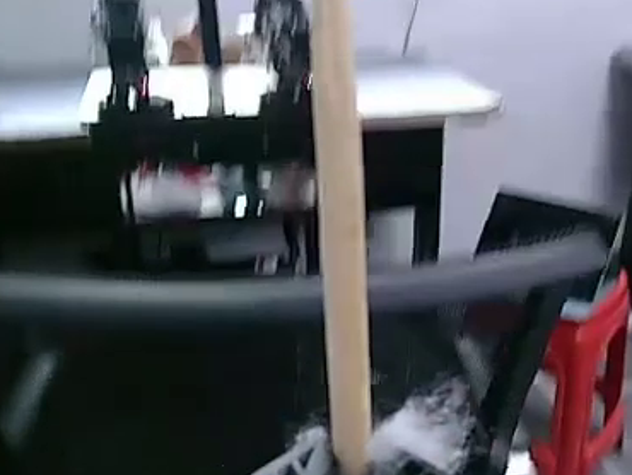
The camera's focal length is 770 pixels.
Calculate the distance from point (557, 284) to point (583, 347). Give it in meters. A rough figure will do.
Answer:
1.0
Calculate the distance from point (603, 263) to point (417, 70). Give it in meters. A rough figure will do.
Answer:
1.5
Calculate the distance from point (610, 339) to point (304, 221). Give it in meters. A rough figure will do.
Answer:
0.7
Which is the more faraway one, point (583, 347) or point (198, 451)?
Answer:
point (583, 347)
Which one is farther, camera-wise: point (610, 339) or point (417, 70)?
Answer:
point (417, 70)
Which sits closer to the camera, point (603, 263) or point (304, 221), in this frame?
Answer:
point (603, 263)
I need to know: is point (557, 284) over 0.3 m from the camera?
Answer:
Yes
